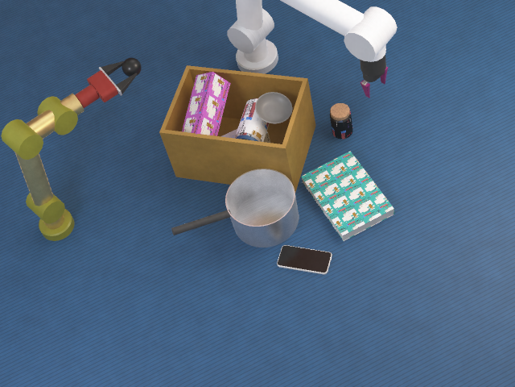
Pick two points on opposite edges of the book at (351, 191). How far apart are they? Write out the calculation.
Physical size ≈ 17.4 cm
Endpoints: (324, 211), (371, 178)
Size in pixels = sqrt((371 - 324)^2 + (211 - 178)^2) = 57 px
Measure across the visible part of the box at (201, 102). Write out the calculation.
Physical size ≈ 10.1 cm
Endpoints: (190, 100), (223, 108)
Size in pixels = sqrt((223 - 190)^2 + (108 - 100)^2) = 34 px
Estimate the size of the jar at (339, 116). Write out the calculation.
Physical size ≈ 11.1 cm
Endpoints: (338, 103), (343, 138)
Size in pixels = sqrt((343 - 338)^2 + (138 - 103)^2) = 35 px
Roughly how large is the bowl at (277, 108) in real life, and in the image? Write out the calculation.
Physical size ≈ 10.7 cm
Endpoints: (255, 108), (291, 108)
Size in pixels = 291 - 255 = 36 px
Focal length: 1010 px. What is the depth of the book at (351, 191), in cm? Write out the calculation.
Depth = focal length * physical size / size in pixels = 1010 * 17.4 / 57 = 308.3 cm
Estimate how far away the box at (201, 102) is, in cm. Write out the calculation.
Depth = focal length * physical size / size in pixels = 1010 * 10.1 / 34 = 300.0 cm
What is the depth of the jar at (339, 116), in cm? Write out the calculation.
Depth = focal length * physical size / size in pixels = 1010 * 11.1 / 35 = 320.3 cm
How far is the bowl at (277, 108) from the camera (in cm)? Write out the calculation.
Depth = focal length * physical size / size in pixels = 1010 * 10.7 / 36 = 300.2 cm
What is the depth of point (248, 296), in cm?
281.6
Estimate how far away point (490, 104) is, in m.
3.070
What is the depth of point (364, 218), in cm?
286.8
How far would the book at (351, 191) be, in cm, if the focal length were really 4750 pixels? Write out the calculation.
Depth = focal length * physical size / size in pixels = 4750 * 17.4 / 57 = 1450.0 cm
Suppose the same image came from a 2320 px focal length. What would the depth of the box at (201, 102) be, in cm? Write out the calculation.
Depth = focal length * physical size / size in pixels = 2320 * 10.1 / 34 = 689.2 cm
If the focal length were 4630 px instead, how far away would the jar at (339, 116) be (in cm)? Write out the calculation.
Depth = focal length * physical size / size in pixels = 4630 * 11.1 / 35 = 1468.4 cm
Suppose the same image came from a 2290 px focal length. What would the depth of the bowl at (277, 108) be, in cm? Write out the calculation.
Depth = focal length * physical size / size in pixels = 2290 * 10.7 / 36 = 680.6 cm
